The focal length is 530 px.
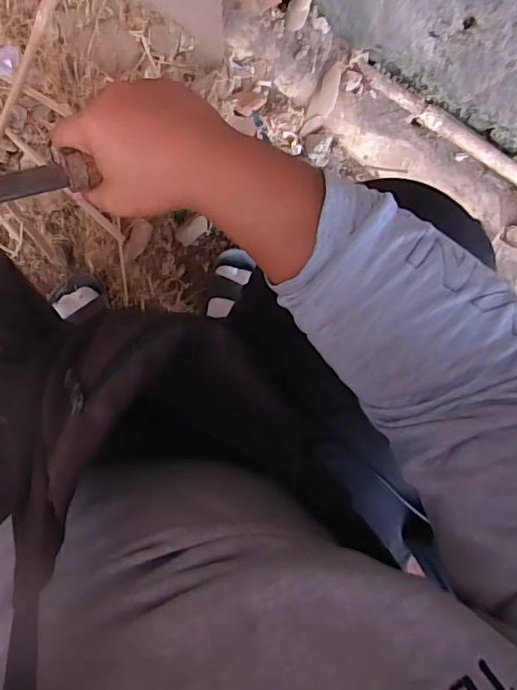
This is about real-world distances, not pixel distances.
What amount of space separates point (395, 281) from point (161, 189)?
6.18 inches

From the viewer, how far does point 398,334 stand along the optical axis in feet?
1.060

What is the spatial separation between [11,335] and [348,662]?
0.316 metres

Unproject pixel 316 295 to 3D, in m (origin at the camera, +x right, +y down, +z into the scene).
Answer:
(0.031, -0.033, 0.327)

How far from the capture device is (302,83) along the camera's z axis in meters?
0.806

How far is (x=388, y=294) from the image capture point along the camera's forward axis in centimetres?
31.8

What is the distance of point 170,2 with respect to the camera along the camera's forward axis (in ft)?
2.423

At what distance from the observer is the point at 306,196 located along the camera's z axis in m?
0.315

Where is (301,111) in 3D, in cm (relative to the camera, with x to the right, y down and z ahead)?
(6.0, -37.0, 81.2)

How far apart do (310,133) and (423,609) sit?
723 millimetres

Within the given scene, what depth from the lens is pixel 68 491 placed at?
0.907ft

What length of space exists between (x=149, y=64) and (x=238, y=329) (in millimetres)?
615

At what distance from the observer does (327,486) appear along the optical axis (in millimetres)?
384

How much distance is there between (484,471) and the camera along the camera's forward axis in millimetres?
292

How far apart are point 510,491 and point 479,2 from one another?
63.2 cm

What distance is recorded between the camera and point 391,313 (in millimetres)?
320

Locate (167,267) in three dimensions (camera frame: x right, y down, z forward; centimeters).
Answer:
(-14.4, -12.3, 78.0)

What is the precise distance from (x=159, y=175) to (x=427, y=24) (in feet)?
1.900
